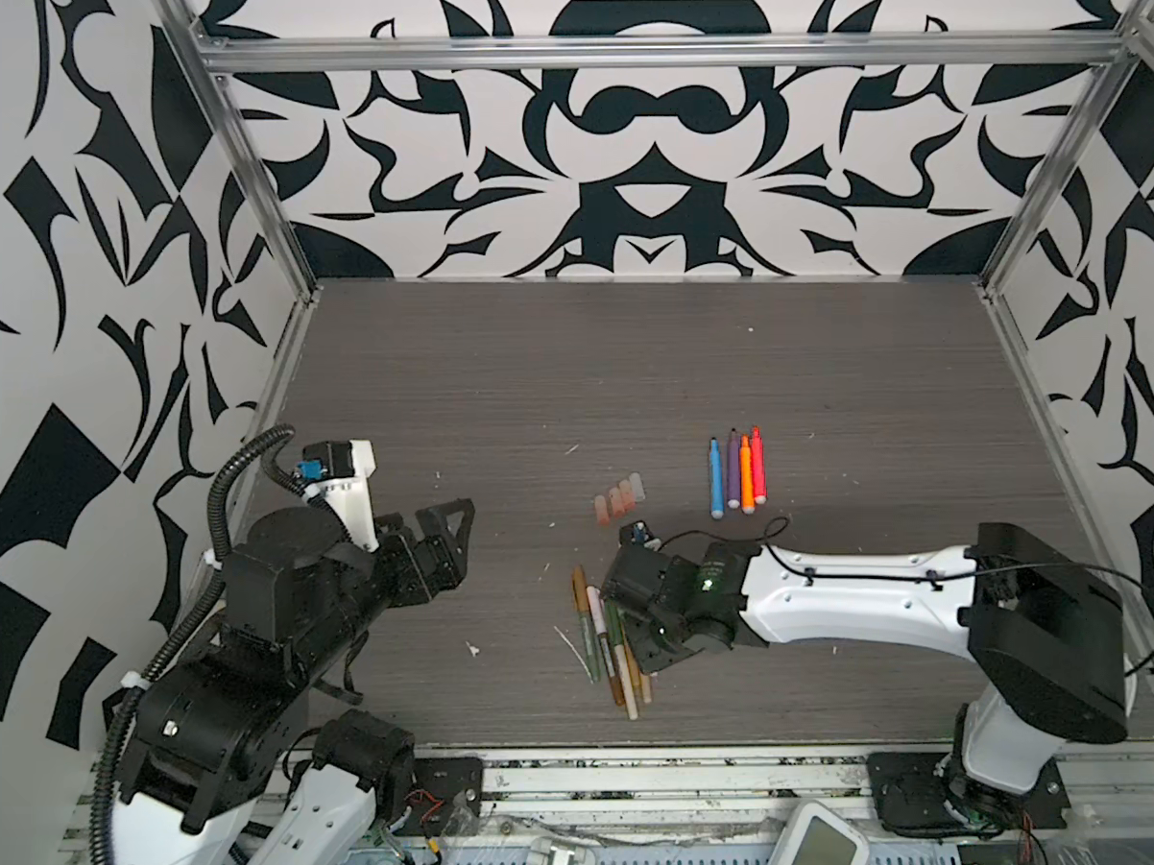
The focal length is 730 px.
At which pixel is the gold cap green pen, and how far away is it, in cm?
(594, 668), 83.2 cm
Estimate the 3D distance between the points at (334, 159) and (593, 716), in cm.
85.7
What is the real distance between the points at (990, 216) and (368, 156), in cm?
98.2
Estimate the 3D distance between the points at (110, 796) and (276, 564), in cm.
15.3
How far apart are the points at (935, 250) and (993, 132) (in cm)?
21.9
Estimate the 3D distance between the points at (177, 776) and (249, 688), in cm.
5.4
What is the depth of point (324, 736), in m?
0.66
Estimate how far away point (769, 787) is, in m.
0.76
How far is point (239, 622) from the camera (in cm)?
46.1
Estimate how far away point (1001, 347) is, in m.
1.18
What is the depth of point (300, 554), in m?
0.46
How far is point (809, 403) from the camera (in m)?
1.07
